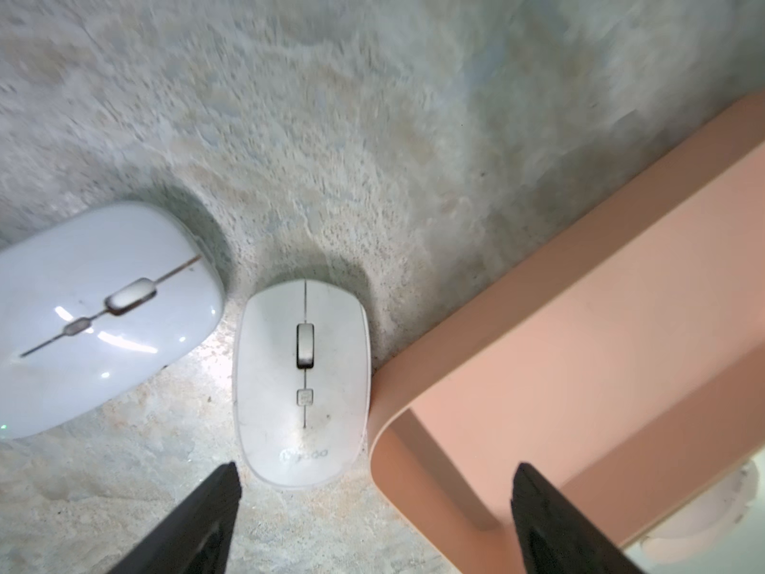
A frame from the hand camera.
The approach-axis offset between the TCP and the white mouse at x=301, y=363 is 5.0 cm.
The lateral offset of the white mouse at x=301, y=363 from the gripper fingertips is 3.1 cm left.
